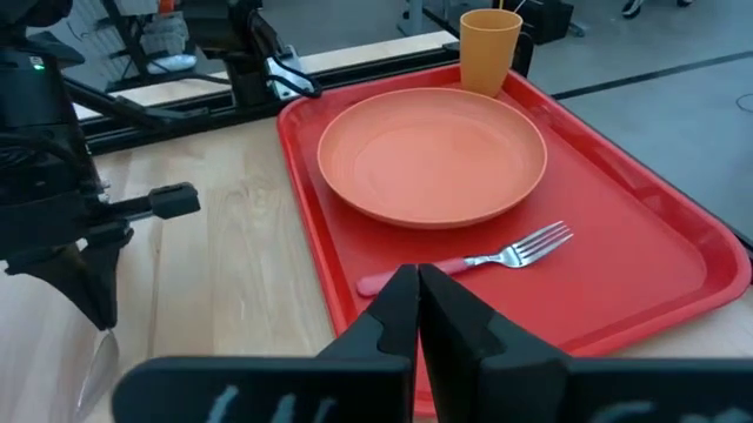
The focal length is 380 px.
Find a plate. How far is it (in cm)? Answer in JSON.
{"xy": [432, 156], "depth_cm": 45.0}
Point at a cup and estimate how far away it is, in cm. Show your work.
Pixel: (490, 25)
Endpoints: (460, 44), (511, 56)
Apparent size = sqrt((511 - 460)^2 + (56 - 44)^2) = 52 px
Real size: about 6.9 cm
Distance from the camera = focal length * real size / apparent size = 380 * 6.9 / 52 = 50.4 cm
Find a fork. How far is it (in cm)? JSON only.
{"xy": [530, 248], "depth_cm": 34.9}
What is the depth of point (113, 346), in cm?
30.5
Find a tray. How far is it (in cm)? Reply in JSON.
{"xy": [652, 264], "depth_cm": 33.3}
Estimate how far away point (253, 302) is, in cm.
32.8
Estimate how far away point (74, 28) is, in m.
2.035
